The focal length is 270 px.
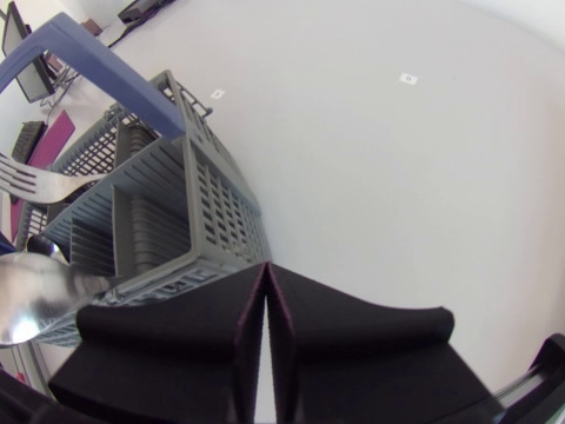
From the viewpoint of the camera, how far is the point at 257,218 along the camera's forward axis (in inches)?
8.60

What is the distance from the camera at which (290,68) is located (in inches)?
11.67

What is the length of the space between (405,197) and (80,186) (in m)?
0.275

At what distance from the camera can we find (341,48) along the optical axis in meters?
0.286

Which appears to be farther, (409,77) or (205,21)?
(205,21)

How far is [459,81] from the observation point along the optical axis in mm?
220

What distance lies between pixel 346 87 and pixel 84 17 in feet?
7.666

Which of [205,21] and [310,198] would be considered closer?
[310,198]

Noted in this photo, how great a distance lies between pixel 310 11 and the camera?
345 millimetres

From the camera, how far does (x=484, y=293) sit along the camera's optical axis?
15.2cm

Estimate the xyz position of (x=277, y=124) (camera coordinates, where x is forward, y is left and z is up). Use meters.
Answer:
(0.266, 0.005, 0.090)

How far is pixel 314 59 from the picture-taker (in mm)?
291

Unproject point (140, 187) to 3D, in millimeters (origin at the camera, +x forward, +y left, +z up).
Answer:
(177, 104, 17)

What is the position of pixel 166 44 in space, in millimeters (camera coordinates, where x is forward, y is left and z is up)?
(459, 249, 364)

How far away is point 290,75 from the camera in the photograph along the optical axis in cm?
29.1

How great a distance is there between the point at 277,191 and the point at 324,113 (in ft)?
0.310

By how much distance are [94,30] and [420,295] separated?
239.4cm

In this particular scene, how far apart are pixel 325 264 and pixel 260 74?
0.247 m

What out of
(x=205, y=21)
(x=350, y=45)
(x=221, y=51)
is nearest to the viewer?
(x=350, y=45)

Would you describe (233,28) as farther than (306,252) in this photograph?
Yes

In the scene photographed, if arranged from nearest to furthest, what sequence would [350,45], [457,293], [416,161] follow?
[457,293] → [416,161] → [350,45]

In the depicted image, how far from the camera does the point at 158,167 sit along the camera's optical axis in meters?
0.170

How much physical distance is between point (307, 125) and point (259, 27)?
0.819 feet
